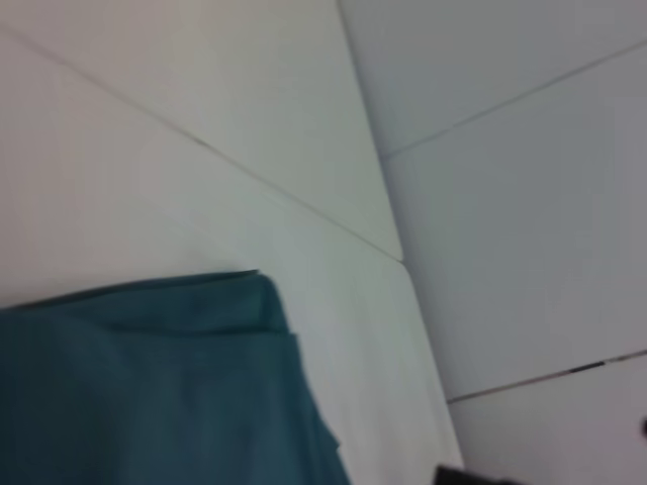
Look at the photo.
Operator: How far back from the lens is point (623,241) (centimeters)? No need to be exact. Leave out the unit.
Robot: 78
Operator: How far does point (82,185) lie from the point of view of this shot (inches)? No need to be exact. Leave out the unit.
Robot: 14
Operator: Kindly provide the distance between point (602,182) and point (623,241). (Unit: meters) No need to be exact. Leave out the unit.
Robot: 0.08
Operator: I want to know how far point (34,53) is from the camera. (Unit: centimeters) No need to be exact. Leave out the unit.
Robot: 37
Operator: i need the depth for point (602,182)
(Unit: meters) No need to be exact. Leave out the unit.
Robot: 0.81
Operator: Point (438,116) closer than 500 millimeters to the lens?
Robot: no
